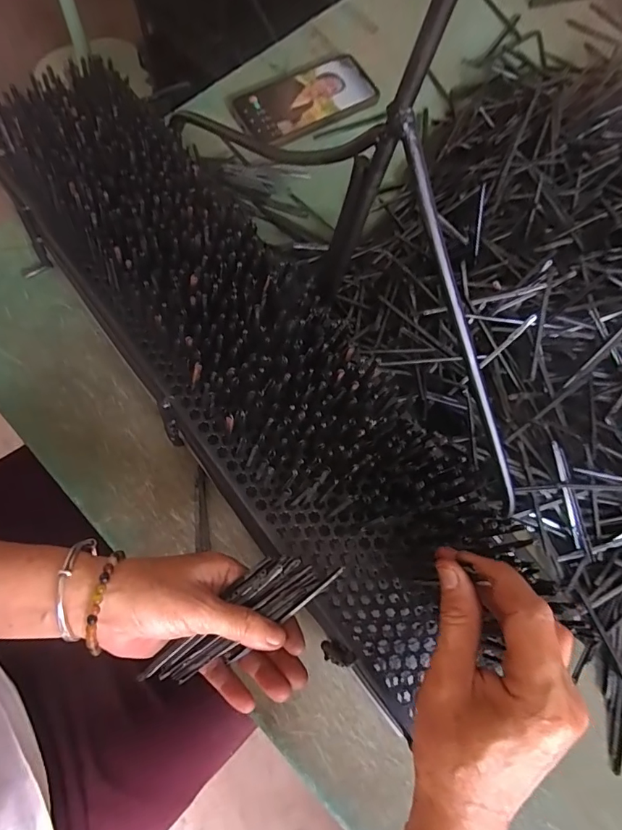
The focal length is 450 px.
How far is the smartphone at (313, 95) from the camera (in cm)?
50.9
